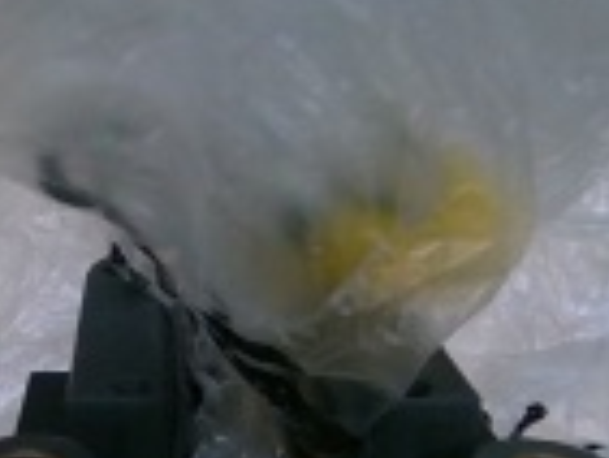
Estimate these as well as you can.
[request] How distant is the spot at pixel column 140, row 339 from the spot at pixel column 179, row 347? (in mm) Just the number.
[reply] 5
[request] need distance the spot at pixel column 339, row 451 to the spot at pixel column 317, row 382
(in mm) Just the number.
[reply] 7
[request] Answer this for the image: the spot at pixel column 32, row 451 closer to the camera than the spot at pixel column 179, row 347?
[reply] yes
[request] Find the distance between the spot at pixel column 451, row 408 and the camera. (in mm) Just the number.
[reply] 86
